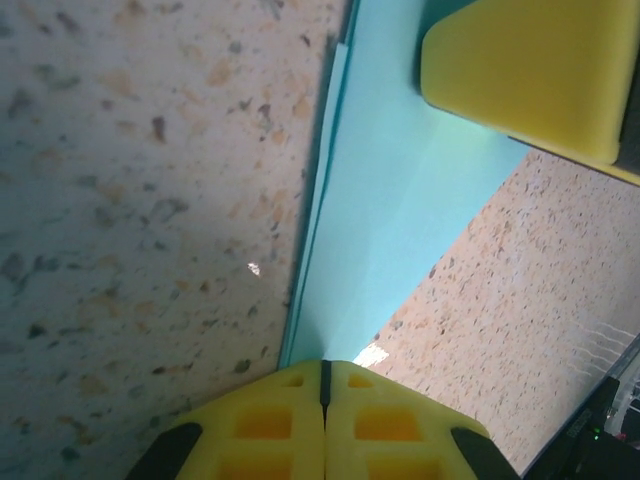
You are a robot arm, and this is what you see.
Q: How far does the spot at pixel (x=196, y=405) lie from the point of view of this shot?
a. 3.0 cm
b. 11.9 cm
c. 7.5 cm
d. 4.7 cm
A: c. 7.5 cm
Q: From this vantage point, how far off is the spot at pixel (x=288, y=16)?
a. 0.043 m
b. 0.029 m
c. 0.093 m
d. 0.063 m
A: d. 0.063 m
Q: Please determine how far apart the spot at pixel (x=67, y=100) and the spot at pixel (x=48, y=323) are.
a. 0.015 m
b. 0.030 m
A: b. 0.030 m
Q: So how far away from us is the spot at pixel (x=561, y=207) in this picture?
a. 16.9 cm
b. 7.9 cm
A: a. 16.9 cm
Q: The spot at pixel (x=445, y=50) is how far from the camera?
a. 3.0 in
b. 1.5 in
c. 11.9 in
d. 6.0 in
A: a. 3.0 in
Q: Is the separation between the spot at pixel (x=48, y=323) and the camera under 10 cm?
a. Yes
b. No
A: a. Yes
